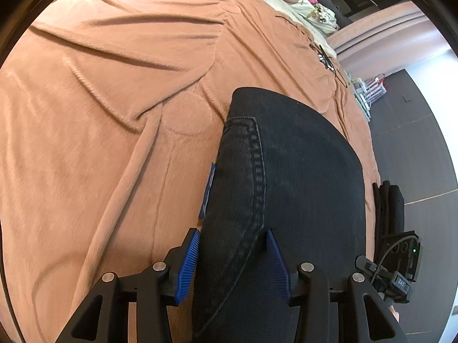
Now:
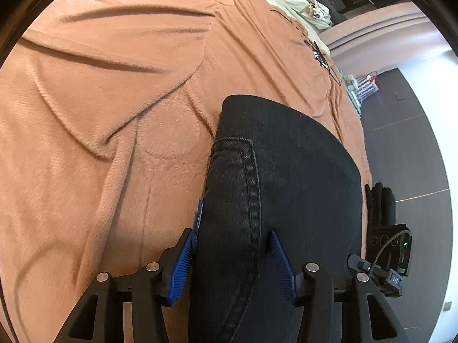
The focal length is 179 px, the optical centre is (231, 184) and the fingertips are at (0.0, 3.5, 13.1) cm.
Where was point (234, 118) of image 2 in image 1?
[242, 104]
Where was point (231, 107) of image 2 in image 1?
[239, 96]
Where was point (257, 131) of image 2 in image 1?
[260, 113]
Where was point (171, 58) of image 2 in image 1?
[188, 59]
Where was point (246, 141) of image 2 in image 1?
[250, 119]
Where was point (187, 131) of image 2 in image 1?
[202, 115]
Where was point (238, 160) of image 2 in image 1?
[244, 132]
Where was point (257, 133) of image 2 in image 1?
[260, 114]
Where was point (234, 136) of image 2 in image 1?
[241, 116]
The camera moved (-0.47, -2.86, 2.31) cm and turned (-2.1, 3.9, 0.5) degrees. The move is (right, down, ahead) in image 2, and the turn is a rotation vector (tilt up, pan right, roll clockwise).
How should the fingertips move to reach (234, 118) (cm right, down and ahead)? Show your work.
Match in image 1: (242, 104)
Lens distortion: too large to triangulate
Depth by eye: about 13.0 cm
Right of the camera: about 0.3 cm
Down from the camera: about -5.1 cm
From the fingertips = (right, down, depth) - fingertips = (0.3, -5.1, 13.0) - (0.0, 3.5, 13.1) = (0.3, -8.6, -0.1) cm
Between the fingers? no
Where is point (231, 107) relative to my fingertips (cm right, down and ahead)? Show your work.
Match in image 1: (239, 96)
Lens distortion: too large to triangulate
Depth by eye: about 13.5 cm
Right of the camera: about 0.0 cm
Down from the camera: about -6.2 cm
From the fingertips = (right, down, depth) - fingertips = (0.0, -6.2, 13.5) - (0.0, 3.5, 13.1) = (0.0, -9.7, 0.4) cm
Between the fingers? no
